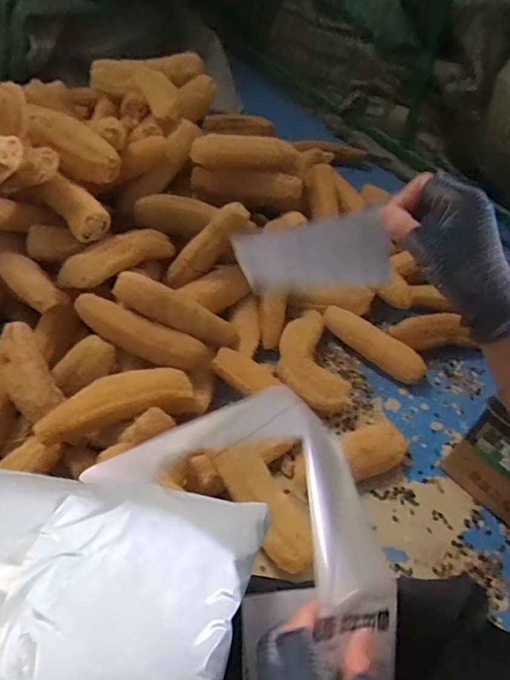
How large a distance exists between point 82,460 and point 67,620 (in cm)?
62.3

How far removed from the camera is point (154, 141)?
101.7 cm

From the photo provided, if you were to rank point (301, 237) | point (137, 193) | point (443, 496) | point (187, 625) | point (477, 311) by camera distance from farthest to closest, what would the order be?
1. point (137, 193)
2. point (443, 496)
3. point (301, 237)
4. point (477, 311)
5. point (187, 625)

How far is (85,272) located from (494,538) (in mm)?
857

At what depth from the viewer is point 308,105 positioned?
2.190 metres

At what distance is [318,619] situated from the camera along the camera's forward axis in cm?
29.4

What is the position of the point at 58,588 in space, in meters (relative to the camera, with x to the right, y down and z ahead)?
(-0.106, 0.134, 0.262)

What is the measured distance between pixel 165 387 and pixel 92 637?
1.935 feet

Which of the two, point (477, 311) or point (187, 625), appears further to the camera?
point (477, 311)

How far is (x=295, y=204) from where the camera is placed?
3.817 ft

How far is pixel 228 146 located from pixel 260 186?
141 millimetres

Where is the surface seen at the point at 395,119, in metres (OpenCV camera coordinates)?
(0.484, -0.759, 1.667)

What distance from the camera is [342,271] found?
0.429 metres

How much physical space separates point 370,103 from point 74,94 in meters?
0.978

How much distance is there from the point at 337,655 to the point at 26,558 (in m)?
0.195

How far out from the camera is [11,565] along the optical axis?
10.63 inches

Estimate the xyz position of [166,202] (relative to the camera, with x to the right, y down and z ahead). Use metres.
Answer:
(-0.187, -0.289, 1.022)

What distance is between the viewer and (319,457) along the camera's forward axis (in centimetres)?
36.3

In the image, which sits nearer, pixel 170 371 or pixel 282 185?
pixel 170 371

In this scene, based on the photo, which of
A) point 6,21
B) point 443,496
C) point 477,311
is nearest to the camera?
point 477,311

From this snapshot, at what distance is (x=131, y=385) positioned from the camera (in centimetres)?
79.2

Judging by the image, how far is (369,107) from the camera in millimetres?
1696

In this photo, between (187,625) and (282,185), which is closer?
(187,625)
